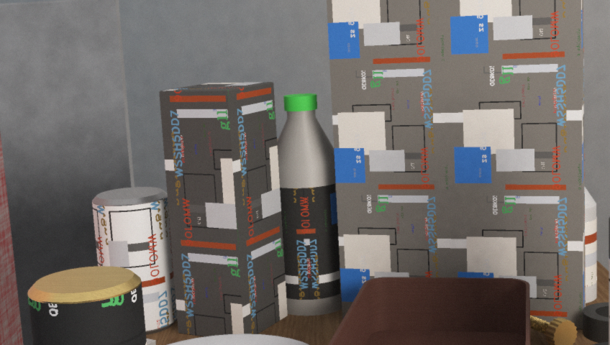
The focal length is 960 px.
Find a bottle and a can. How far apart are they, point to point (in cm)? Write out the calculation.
Bottle: at (308, 210), depth: about 85.3 cm
Can: at (139, 246), depth: about 82.4 cm
Difference across the image: about 14.8 cm
Depth difference = 85.3 - 82.4 = 2.9 cm
Total distance = sqrt(difference across the image^2 + depth difference^2) = sqrt(14.8^2 + 2.9^2) = 15.1 cm
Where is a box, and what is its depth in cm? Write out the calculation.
Position in the image: (224, 207)
Edge pixels: (169, 212), (280, 205)
Apparent span = sqrt((280 - 169)^2 + (212 - 205)^2) = 111 px
Actual span: about 9.8 cm
Depth = focal length * actual span / apparent span = 960 * 9.8 / 111 = 84.8 cm
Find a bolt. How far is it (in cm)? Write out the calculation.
Position in the image: (555, 330)
Edge pixels: (536, 330), (577, 332)
Apparent span = sqrt((577 - 536)^2 + (332 - 330)^2) = 41 px
Actual span: about 3.3 cm
Depth = focal length * actual span / apparent span = 960 * 3.3 / 41 = 77.3 cm
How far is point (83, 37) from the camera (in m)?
1.93
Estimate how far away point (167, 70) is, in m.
3.58
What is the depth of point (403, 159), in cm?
81.3
